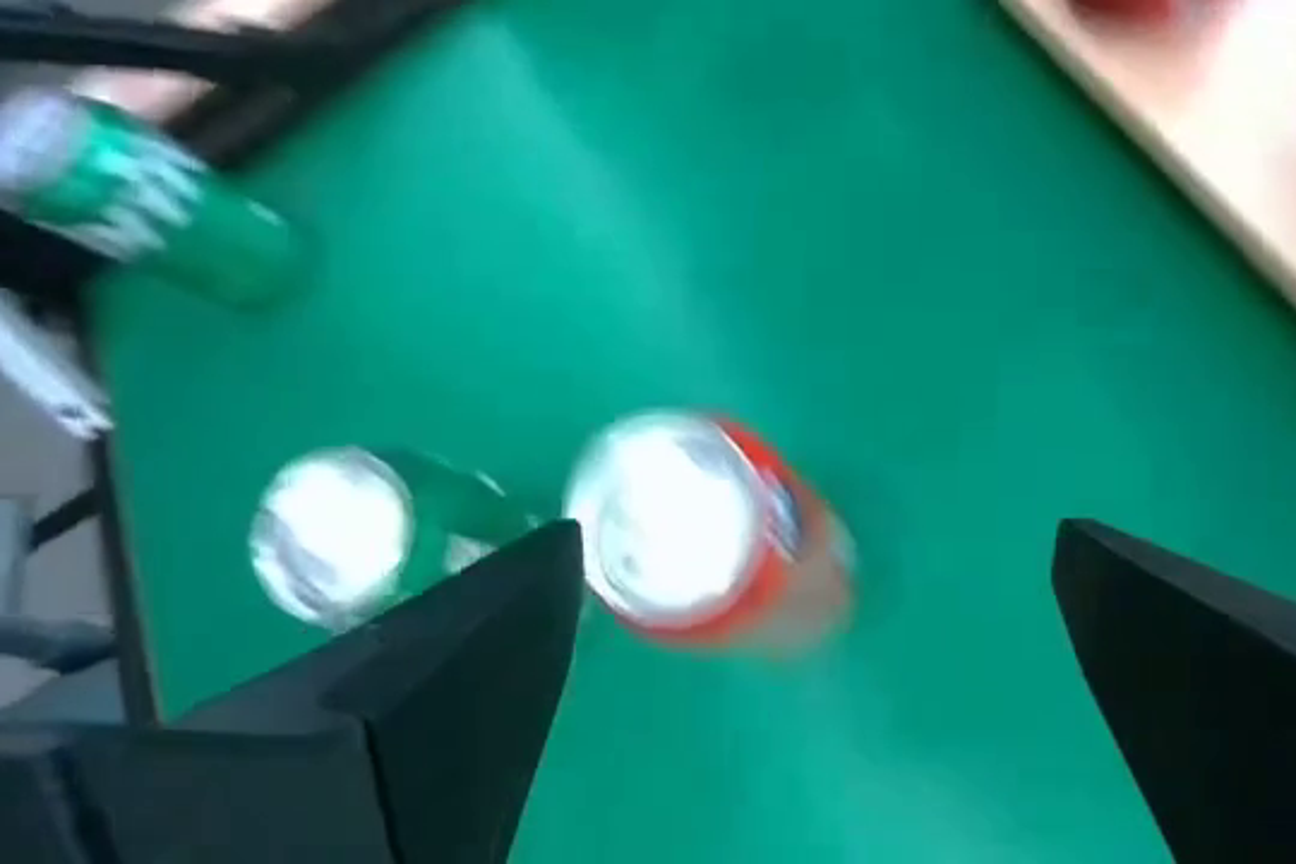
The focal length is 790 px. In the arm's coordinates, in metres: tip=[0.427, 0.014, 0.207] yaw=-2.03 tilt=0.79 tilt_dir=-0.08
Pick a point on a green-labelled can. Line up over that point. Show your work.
Green-labelled can: pixel (104, 181)
Spot straight below the gripper: (981, 659)
Offset right in the picture ~ -0.356 m
Offset up in the picture ~ 0.206 m
Picture right, in the arm's axes = (cos(yaw), sin(yaw)) = (cos(-2.03), sin(-2.03)) = (-0.443, -0.896)
Picture up, in the arm's axes = (-sin(yaw), cos(yaw)) = (0.896, -0.443)
Move = offset right * picture right + offset up * picture up = -0.356 * (-0.443, -0.896) + 0.206 * (0.896, -0.443) = (0.342, 0.228) m
Goal = tip + move = (0.427, 0.014) + (0.342, 0.228) = (0.769, 0.242) m
Length of the move = sqrt(0.342**2 + 0.228**2) = 0.411 m
Lined up already (within 0.02 m)? 0.411 >= 0.02, so no
